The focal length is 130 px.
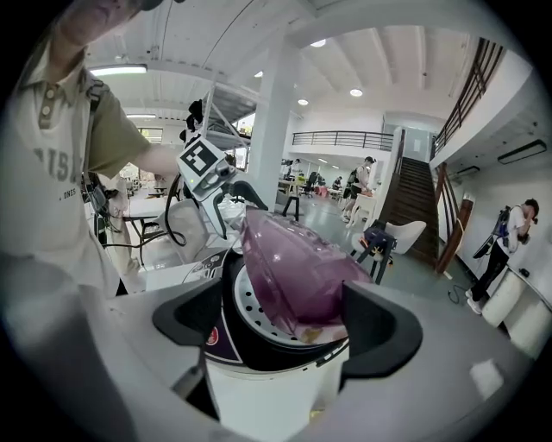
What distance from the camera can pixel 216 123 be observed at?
45.31 inches

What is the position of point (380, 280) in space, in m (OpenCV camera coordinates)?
(0.757, 0.475, 0.776)

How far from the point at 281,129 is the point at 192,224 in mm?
1123

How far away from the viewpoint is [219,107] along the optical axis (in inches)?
45.79

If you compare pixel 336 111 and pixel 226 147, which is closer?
pixel 226 147

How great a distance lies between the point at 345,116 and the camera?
16.614 feet

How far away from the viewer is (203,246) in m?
0.98

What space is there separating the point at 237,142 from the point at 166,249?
5.754 ft

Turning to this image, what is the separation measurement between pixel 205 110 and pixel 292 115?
24.442ft

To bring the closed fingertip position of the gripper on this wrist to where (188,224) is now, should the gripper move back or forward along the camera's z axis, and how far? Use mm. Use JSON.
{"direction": "forward", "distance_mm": 718}

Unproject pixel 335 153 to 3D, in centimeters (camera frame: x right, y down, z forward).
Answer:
(276.3, -323.6, 587.7)

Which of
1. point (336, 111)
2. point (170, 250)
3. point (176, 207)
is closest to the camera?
point (176, 207)

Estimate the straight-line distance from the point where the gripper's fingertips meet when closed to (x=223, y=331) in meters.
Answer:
0.10

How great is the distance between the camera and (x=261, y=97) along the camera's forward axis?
0.94 m

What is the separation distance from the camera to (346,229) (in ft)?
8.51

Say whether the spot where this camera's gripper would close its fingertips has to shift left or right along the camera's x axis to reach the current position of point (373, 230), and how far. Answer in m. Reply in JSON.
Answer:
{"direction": "right", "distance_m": 0.826}

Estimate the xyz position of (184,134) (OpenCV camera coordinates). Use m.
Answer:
(-1.856, -1.602, 1.902)

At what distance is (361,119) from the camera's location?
466.6 centimetres

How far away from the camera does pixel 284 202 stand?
1.40 meters

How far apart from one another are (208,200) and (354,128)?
736.4 cm

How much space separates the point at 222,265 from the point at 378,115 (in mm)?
7716

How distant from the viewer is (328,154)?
6.12 m

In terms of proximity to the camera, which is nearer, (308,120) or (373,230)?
(373,230)

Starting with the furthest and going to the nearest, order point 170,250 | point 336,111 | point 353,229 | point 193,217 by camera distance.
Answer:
point 336,111 > point 353,229 > point 170,250 > point 193,217

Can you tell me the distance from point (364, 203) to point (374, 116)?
5.40m

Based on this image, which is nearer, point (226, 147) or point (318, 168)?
point (226, 147)

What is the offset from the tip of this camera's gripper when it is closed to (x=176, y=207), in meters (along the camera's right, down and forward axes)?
(-0.697, -0.118, 0.632)
